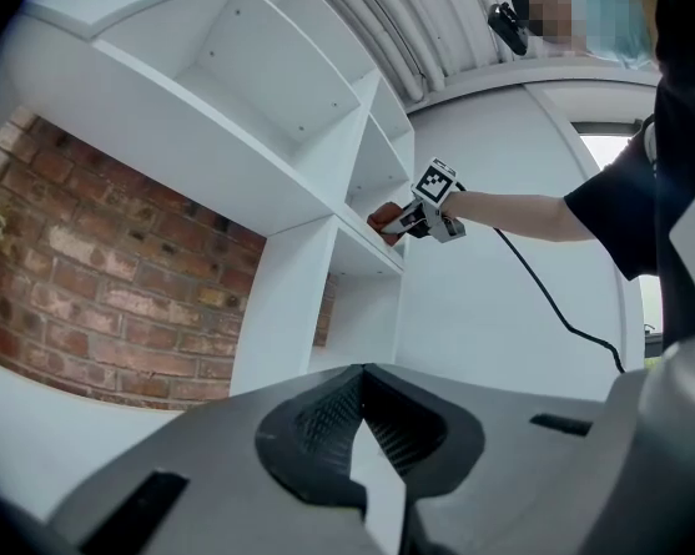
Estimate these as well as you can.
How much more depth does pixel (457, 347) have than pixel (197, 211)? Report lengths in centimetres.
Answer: 25.1 cm.
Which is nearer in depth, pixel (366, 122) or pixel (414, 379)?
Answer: Pixel (414, 379), it seems.
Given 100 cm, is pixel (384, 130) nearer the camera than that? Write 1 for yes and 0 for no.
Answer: 1
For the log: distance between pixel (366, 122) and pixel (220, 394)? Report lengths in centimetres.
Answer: They're about 80.8 cm apart.
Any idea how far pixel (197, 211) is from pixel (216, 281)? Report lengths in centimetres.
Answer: About 17.6 cm, straight-line.
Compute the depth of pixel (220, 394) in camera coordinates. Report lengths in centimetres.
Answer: Roughly 40.2 cm from the viewpoint.
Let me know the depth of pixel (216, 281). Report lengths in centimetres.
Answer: 42.1 cm from the camera.
